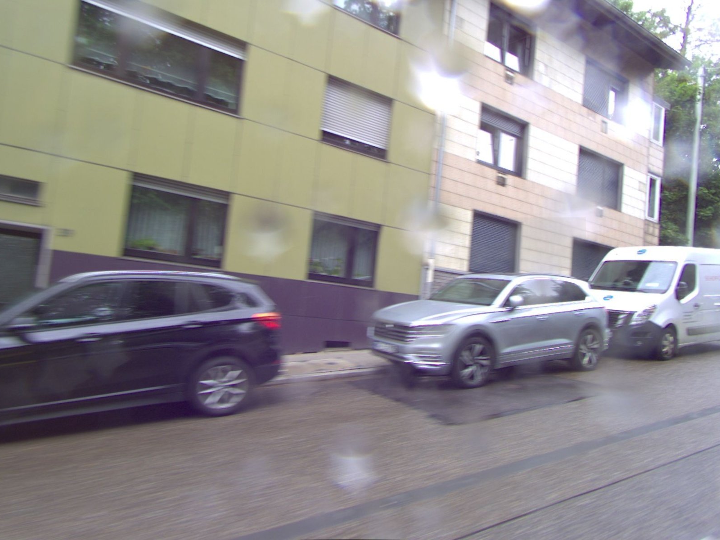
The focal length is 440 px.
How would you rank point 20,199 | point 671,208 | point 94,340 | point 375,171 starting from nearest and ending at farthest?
point 94,340
point 20,199
point 375,171
point 671,208

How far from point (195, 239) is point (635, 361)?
8903mm

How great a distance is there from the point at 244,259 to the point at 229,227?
24.7 inches

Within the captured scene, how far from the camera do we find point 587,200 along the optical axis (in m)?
13.7

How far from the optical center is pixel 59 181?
6.78 meters

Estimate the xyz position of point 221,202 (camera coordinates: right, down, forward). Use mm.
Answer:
(-2611, -1214, 8304)

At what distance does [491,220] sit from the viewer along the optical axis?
11751 mm

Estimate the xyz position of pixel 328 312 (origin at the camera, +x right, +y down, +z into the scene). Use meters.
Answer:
(-0.66, 0.85, 9.12)

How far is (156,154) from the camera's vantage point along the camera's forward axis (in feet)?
24.6

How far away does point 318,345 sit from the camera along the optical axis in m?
9.05

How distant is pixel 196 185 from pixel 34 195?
239 centimetres

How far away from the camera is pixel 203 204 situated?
836cm

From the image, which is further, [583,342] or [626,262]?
[626,262]

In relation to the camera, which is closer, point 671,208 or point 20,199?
point 20,199

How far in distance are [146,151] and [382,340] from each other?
4.98m

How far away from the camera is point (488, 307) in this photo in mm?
6853

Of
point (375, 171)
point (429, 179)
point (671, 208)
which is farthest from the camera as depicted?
point (671, 208)

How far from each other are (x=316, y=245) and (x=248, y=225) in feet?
5.67

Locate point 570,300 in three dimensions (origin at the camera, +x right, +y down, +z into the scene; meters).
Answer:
(3.79, 0.53, 8.03)

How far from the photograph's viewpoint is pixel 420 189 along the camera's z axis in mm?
10425

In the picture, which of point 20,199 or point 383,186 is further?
point 383,186

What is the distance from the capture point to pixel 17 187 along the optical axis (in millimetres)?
6675

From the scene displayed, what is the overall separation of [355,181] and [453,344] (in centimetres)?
445
